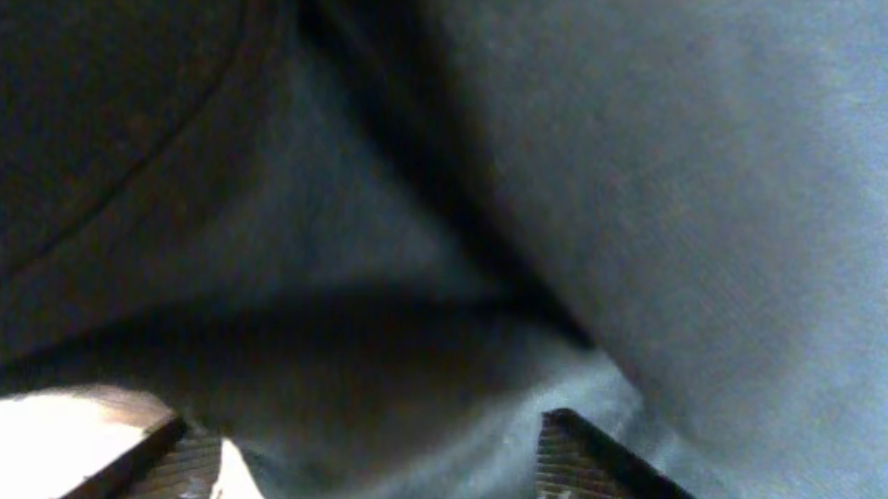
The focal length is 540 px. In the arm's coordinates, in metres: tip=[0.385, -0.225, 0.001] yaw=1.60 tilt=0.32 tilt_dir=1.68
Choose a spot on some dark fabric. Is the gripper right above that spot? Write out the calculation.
Dark fabric: at (579, 130)
Going straight down, the gripper lands at: (375, 417)
Offset right in the picture ≈ 0.030 m
Offset up in the picture ≈ 0.053 m
Picture right, in the arm's axes = (cos(yaw), sin(yaw)) = (cos(1.60), sin(1.60)) = (-0.029, 1.000)
Picture up, in the arm's axes = (-sin(yaw), cos(yaw)) = (-1.000, -0.029)
Move = offset right × picture right + offset up × picture up = 0.030 × (-0.029, 1.000) + 0.053 × (-1.000, -0.029) = (-0.054, 0.028) m
Target = tip + move = (0.385, -0.225) + (-0.054, 0.028) = (0.331, -0.197) m
Length of the move = √((-0.054)² + 0.028²) = 0.061 m
Lined up (within 0.02 m)? 0.061 ≥ 0.02, so no
